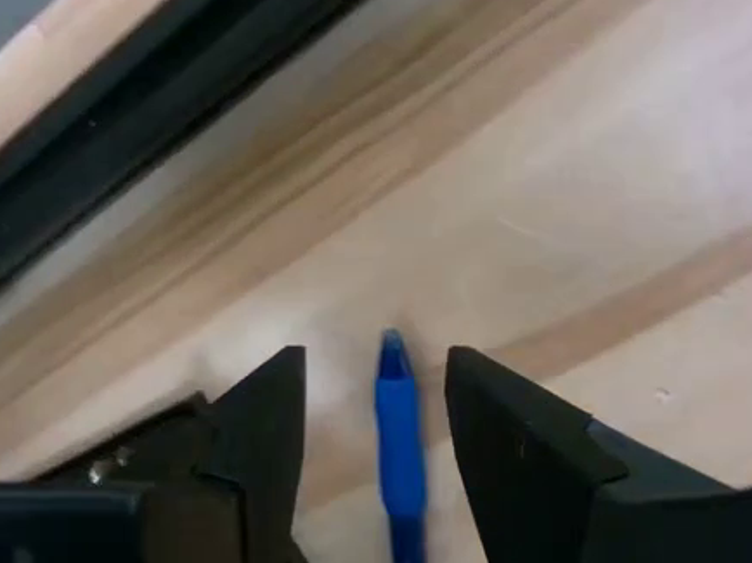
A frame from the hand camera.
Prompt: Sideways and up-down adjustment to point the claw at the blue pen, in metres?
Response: right 0.004 m; down 0.028 m

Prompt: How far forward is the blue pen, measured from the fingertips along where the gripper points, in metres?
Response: roughly 0.012 m

